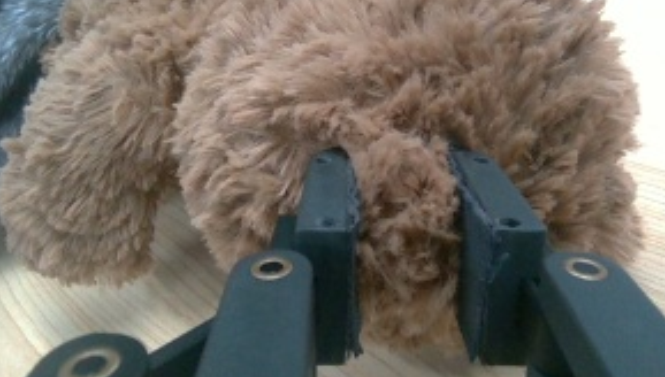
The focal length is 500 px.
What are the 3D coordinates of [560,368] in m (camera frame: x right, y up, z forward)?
(0.031, -0.025, 0.069)

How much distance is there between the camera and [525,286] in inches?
2.95

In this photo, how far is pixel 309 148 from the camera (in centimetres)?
10.1

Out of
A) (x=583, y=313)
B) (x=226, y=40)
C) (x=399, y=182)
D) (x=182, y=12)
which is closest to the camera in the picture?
(x=583, y=313)

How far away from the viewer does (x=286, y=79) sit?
9.9 centimetres

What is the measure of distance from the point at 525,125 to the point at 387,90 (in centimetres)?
3.1

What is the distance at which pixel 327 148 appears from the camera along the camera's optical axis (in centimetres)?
10.1

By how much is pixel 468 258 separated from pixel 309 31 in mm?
59

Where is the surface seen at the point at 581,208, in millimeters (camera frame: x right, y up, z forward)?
(56, -4, 111)

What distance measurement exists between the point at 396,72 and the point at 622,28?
243mm

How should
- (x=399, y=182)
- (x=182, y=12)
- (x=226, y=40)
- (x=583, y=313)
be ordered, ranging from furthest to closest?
(x=182, y=12), (x=226, y=40), (x=399, y=182), (x=583, y=313)

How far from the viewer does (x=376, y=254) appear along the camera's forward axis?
90 millimetres

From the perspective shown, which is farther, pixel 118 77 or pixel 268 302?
pixel 118 77

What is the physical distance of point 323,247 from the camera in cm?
7.6

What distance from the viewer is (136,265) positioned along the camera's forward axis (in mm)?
191

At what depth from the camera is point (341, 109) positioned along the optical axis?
0.322 ft

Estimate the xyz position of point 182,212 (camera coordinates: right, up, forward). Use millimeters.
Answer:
(-76, -12, 262)

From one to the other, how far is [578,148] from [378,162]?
0.046 m

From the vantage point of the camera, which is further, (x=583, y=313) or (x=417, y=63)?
(x=417, y=63)

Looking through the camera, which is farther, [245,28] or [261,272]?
[245,28]

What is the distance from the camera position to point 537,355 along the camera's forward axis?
0.242 ft

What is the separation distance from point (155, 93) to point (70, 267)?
0.229 ft

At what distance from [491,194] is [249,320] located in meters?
0.045
